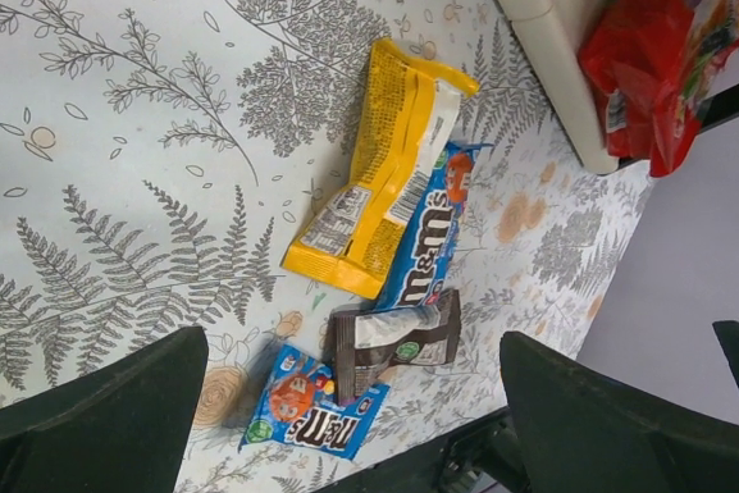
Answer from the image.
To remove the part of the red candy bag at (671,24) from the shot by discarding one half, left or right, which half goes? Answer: right
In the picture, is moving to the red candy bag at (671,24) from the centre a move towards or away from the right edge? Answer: towards
